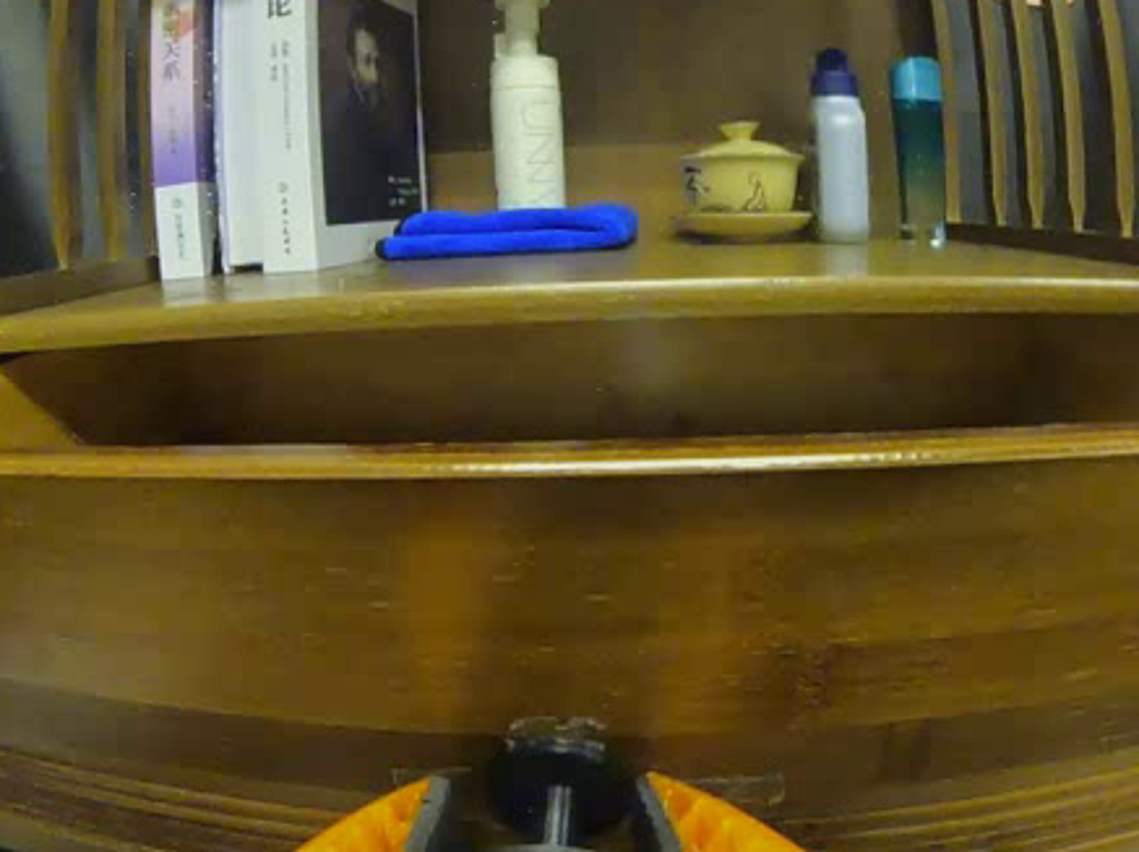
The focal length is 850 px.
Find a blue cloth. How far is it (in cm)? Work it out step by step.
Pixel: (519, 230)
Endpoints: (386, 237), (636, 225)
Size in the image = √((636 − 386)² + (237 − 225)²) = 250 px
Actual size ≈ 14.4 cm
Depth = focal length × actual size / size in the image = 850 × 14.4 / 250 = 49.0 cm
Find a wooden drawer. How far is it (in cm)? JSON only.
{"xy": [1017, 590], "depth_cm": 12.5}
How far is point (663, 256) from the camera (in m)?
0.39
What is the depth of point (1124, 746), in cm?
13.7
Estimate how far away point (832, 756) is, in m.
0.14
